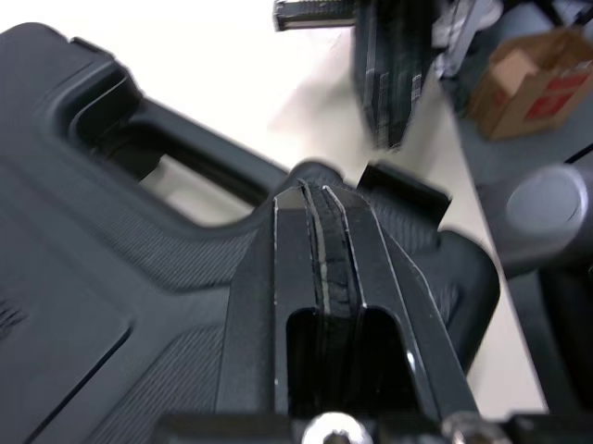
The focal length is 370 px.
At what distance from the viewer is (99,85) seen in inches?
5.59

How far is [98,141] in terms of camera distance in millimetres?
147

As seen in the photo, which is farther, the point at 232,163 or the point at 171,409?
the point at 232,163

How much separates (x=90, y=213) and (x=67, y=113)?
0.05 meters

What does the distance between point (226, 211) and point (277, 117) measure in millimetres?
81

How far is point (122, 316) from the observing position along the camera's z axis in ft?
0.30

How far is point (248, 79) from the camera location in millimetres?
248

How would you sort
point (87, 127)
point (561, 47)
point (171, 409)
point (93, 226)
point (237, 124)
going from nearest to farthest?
1. point (171, 409)
2. point (93, 226)
3. point (87, 127)
4. point (237, 124)
5. point (561, 47)

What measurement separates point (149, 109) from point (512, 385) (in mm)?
179

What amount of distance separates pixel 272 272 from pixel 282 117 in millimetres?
173

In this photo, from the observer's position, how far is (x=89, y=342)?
0.09m

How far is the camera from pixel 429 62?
153mm

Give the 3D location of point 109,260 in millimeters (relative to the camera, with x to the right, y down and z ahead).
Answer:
(-51, 11, 100)

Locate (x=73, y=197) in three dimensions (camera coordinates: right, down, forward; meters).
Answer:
(-0.069, -0.007, 0.114)

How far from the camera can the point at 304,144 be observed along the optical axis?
0.21 meters

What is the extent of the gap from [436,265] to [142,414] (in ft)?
0.25

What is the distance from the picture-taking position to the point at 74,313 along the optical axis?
0.09 metres

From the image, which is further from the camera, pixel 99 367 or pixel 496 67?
pixel 496 67

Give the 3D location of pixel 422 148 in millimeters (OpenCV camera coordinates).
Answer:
(68, -38, 196)

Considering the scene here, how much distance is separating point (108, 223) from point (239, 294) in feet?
0.21

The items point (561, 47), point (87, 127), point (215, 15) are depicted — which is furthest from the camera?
point (561, 47)

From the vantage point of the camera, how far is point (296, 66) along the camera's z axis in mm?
252

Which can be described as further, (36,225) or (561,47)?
(561,47)
